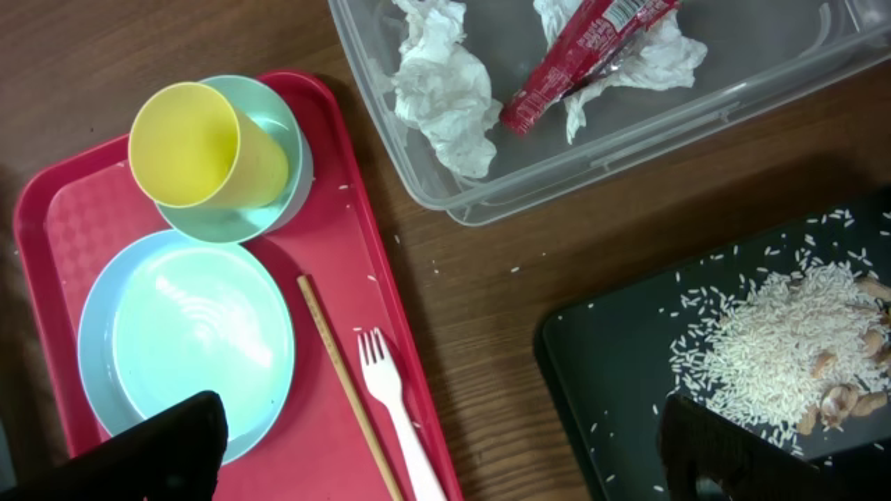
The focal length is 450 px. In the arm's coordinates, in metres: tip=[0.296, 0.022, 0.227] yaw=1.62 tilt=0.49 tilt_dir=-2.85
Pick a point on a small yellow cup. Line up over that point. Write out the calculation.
Small yellow cup: pixel (209, 162)
Going straight down, the gripper lands at: (484, 313)
Offset right in the image ≈ -0.189 m
Offset up in the image ≈ 0.105 m
Image right, in the arm's axes = (cos(yaw), sin(yaw)) = (cos(1.62), sin(1.62)) = (-0.049, 0.999)
Image up, in the arm's axes = (-sin(yaw), cos(yaw)) = (-0.999, -0.049)
Move = offset right × image right + offset up × image up = -0.189 × (-0.049, 0.999) + 0.105 × (-0.999, -0.049) = (-0.096, -0.194) m
Target = tip + move = (0.296, 0.022) + (-0.096, -0.194) = (0.200, -0.172) m
Distance to move = √((-0.096)² + (-0.194)²) = 0.216 m
Lined up to begin with (within 0.02 m)? 0.216 ≥ 0.02, so no
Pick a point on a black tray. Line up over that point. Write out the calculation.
Black tray: pixel (602, 341)
Going straight down, the gripper lands at: (484, 313)
Offset right in the image ≈ 0.082 m
Offset up in the image ≈ -0.018 m
Image right, in the arm's axes = (cos(yaw), sin(yaw)) = (cos(1.62), sin(1.62)) = (-0.049, 0.999)
Image up, in the arm's axes = (-sin(yaw), cos(yaw)) = (-0.999, -0.049)
Move = offset right × image right + offset up × image up = 0.082 × (-0.049, 0.999) + (-0.018) × (-0.999, -0.049) = (0.014, 0.083) m
Target = tip + move = (0.296, 0.022) + (0.014, 0.083) = (0.310, 0.105) m
Distance to move = √(0.014² + 0.083²) = 0.084 m
Lined up to begin with (within 0.02 m)? 0.084 ≥ 0.02, so no
